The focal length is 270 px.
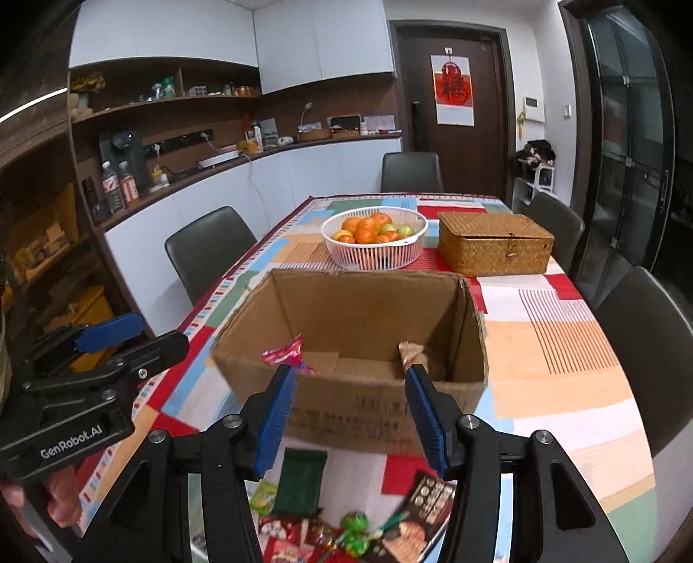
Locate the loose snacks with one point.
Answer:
(347, 532)

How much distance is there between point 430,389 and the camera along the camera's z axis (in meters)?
0.088

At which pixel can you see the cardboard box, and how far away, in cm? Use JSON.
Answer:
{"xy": [351, 346], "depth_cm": 35.9}

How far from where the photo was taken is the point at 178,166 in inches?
49.79

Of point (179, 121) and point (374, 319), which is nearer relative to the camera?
point (374, 319)

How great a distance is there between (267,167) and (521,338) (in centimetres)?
175.9

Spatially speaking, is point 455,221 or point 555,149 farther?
point 555,149

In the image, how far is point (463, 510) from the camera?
0.132 ft

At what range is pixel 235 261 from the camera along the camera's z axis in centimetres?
93.0

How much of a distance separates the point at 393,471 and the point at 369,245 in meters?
0.396

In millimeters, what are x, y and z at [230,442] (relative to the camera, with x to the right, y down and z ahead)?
(-34, 41, 62)

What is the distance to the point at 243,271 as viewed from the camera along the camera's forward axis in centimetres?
62.8

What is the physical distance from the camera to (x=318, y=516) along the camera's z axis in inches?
7.68

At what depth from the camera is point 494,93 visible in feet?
4.923

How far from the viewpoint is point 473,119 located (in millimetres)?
1705

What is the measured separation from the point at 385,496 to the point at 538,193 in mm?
986

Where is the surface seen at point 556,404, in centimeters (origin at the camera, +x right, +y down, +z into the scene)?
(27.5, 14.1, 25.7)

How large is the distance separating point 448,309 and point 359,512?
0.777ft

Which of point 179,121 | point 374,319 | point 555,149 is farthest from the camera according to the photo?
point 555,149

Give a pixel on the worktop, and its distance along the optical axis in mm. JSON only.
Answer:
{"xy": [563, 346], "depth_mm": 329}
